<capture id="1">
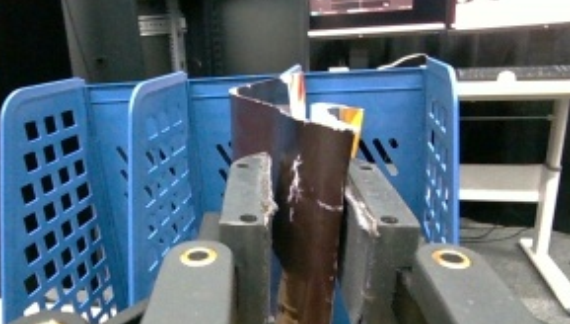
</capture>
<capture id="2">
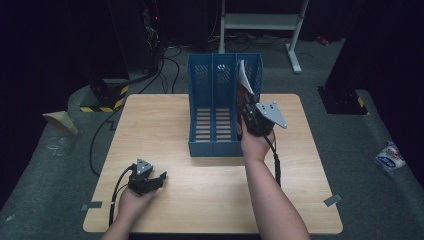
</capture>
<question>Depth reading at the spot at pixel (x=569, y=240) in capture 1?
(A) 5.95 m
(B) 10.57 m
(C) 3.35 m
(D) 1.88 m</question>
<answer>D</answer>
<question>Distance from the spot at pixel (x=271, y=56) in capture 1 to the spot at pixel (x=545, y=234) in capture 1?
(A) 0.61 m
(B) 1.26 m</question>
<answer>B</answer>
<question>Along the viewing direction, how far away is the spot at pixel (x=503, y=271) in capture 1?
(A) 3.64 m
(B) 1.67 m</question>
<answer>B</answer>
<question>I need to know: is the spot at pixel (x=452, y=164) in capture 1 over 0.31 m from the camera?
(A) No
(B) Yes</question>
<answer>A</answer>
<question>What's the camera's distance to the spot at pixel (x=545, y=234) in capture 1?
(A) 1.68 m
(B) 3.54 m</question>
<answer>A</answer>
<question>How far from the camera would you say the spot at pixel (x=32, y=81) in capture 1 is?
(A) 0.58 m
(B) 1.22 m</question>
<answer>B</answer>
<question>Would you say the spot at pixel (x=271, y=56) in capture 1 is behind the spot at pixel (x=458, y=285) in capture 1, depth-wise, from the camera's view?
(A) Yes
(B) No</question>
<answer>A</answer>
